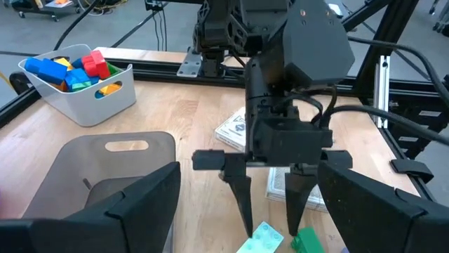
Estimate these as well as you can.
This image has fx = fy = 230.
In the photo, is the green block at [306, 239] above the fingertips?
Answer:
no
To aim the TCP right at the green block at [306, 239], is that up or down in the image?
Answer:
down
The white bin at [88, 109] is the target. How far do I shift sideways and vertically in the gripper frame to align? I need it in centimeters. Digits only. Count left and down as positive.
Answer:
+25.9, +5.1
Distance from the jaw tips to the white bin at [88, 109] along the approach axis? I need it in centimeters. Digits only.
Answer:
29.4
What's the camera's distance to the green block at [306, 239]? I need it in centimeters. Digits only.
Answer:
25.7
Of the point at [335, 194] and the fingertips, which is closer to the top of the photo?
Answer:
the fingertips
